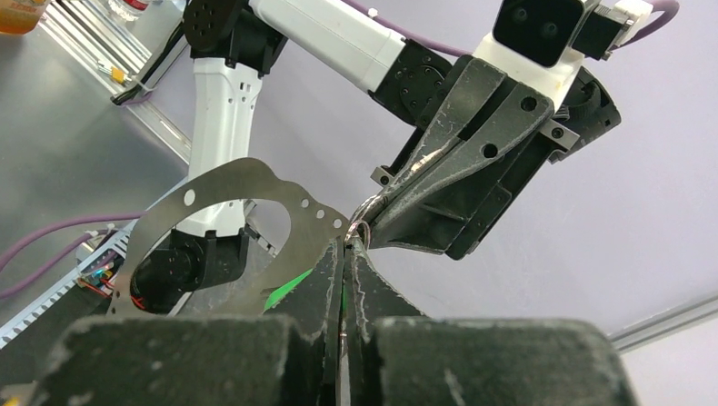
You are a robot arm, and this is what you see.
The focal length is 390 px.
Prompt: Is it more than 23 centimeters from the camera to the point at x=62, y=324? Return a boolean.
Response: true

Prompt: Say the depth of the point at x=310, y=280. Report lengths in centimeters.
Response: Somewhere near 10.1 centimeters.

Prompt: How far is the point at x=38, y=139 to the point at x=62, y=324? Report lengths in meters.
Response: They're about 0.258 meters apart.

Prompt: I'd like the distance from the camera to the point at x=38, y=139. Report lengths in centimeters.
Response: Estimated at 49.9 centimeters.

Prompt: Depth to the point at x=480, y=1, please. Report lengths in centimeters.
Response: Its depth is about 59.6 centimeters.

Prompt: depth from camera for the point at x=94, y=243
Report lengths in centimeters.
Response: About 48.0 centimeters from the camera.

